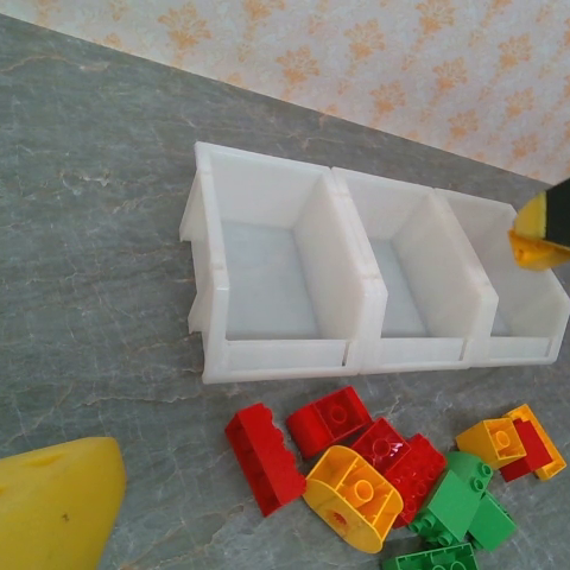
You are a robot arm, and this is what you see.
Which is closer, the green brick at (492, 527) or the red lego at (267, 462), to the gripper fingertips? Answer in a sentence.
Closer one's the red lego.
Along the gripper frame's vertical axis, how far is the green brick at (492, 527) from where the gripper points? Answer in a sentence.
Go 23.6 cm down.
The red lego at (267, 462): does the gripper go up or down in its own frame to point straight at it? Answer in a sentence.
Move down.
